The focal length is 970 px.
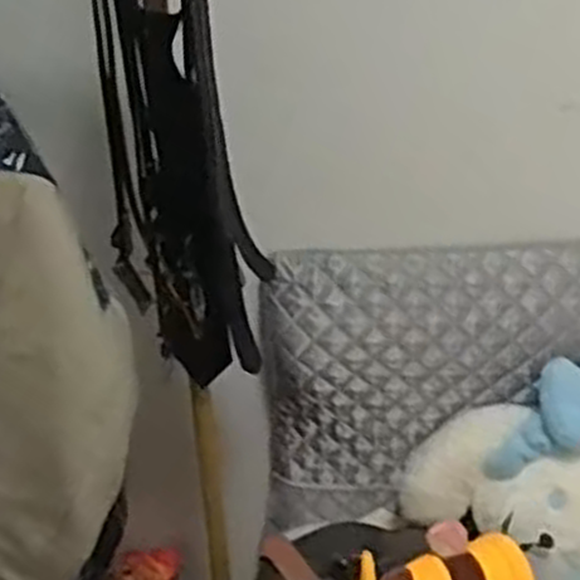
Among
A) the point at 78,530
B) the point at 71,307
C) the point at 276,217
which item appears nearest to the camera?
the point at 71,307

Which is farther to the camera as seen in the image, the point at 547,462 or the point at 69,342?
the point at 547,462

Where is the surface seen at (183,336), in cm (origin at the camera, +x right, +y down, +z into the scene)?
(-11.8, 5.1, 107.7)

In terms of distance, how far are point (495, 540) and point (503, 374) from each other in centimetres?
25.6

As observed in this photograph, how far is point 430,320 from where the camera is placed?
1.32 metres

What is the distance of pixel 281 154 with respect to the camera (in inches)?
44.97

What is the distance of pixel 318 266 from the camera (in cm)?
131.2

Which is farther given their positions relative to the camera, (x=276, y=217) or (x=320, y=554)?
(x=320, y=554)

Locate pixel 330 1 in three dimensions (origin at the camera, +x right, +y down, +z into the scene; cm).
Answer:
(4.6, -32.9, 109.1)

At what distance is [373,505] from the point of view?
1.47m

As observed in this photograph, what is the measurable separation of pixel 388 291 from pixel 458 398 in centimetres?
18.6

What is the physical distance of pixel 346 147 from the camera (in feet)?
3.96

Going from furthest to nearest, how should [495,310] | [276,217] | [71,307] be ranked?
[495,310] → [276,217] → [71,307]

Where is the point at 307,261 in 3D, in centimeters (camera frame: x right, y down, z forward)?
(2.3, -3.9, 130.6)

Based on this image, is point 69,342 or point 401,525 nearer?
point 69,342

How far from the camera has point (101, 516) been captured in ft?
3.57

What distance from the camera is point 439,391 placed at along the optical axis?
4.556 ft

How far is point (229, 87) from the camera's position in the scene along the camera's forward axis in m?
1.00

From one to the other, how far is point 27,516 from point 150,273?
0.996ft

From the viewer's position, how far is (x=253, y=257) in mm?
1065

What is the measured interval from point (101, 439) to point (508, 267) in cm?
59.8

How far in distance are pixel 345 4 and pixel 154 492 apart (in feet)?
2.87

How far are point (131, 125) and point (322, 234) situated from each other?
39.2 centimetres
